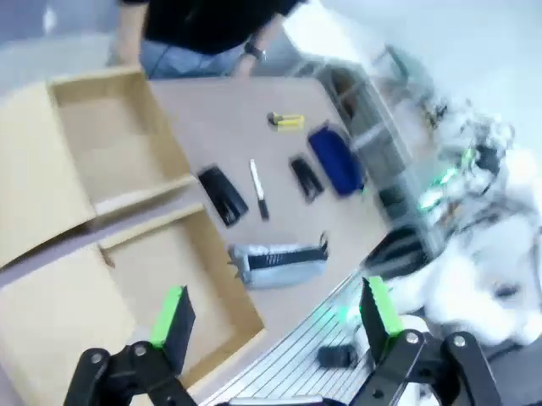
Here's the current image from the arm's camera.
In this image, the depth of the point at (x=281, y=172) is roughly 74.8 cm.
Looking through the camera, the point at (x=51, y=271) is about 29.7 cm away.
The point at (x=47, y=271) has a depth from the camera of 29.4 cm.
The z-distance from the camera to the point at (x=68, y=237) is 39.1 cm.
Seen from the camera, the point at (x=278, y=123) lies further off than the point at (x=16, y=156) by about 48.5 cm.
